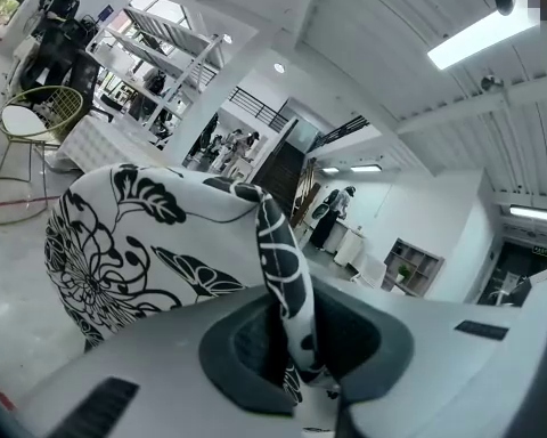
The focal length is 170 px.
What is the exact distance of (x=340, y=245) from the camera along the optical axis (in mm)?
3442

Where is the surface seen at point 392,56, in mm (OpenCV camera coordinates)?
(1218, -1686, 1040)

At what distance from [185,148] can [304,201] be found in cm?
283.2

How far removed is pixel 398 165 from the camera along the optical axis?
3036mm

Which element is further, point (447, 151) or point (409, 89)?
point (447, 151)

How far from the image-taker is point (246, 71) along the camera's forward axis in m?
1.731

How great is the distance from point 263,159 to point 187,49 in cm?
250.7

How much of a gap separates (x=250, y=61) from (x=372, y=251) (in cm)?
369.2

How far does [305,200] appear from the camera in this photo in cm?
402.6

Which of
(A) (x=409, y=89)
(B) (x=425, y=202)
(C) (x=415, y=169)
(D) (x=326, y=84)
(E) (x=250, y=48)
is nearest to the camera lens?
(A) (x=409, y=89)

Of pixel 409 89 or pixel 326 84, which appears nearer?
pixel 409 89

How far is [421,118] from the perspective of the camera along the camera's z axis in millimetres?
1479

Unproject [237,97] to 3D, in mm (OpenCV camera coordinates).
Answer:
(-1796, -5384, 6597)

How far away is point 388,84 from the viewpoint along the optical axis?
1443mm

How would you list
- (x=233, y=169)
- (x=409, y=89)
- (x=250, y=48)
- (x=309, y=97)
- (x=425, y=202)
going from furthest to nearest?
(x=309, y=97)
(x=233, y=169)
(x=425, y=202)
(x=250, y=48)
(x=409, y=89)

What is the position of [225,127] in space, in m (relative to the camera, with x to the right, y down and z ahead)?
(-2.300, -4.051, 7.035)

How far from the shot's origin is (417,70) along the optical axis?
3.223 feet

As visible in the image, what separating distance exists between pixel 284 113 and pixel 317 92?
71.36 inches

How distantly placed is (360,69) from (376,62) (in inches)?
10.69

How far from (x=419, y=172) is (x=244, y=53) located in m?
3.619

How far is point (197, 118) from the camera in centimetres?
179.4

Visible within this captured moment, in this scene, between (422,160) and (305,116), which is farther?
(305,116)

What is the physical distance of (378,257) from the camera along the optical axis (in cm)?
274.7
